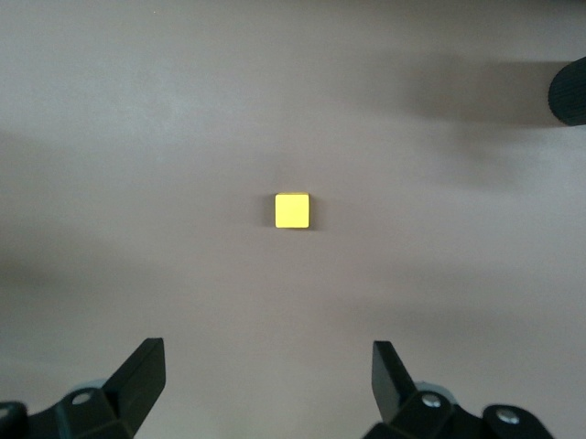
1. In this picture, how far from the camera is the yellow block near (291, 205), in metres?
roughly 0.524 m
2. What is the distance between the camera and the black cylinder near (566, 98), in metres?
roughly 0.491 m
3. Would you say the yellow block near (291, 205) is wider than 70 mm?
no
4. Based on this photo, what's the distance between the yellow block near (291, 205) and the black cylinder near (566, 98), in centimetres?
roughly 41.3 cm
